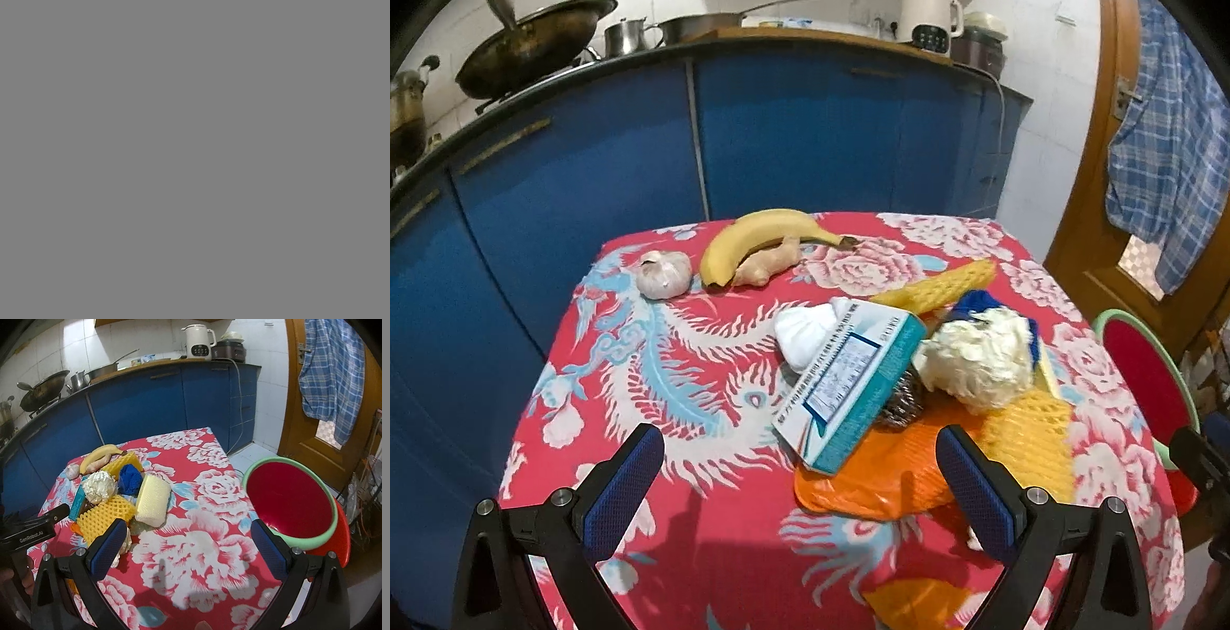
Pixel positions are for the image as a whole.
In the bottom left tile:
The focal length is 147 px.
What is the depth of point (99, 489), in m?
0.18
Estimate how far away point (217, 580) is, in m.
0.15
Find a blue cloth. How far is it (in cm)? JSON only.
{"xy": [130, 479], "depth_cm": 22.7}
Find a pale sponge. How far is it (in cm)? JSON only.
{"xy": [152, 503], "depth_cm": 21.3}
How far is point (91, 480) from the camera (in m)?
0.18
